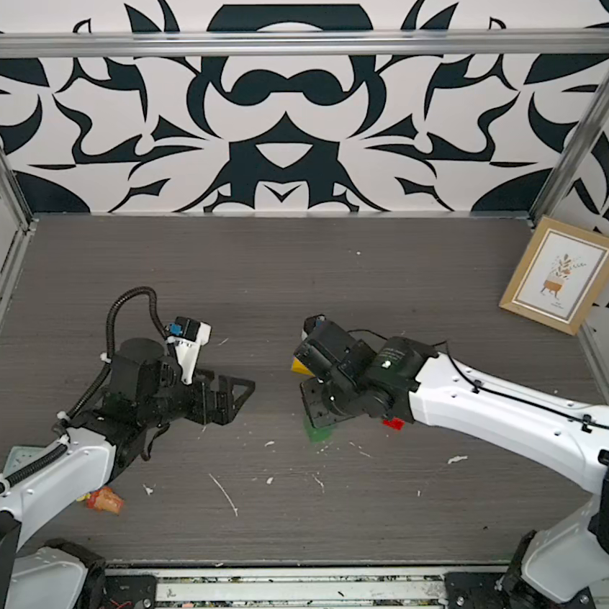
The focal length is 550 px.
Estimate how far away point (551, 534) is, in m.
0.61
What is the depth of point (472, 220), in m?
1.25
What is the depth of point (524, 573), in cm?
64.1
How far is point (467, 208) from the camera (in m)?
1.27
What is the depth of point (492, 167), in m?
1.18
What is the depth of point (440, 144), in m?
1.13
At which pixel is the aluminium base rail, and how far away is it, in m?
(191, 602), 0.768 m
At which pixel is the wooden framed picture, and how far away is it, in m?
(562, 276), 1.014 m
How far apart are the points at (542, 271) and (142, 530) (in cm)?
83.2
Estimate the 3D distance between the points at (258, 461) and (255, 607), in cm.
20.3
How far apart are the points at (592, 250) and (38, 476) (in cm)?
96.2
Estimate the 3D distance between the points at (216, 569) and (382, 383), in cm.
43.8
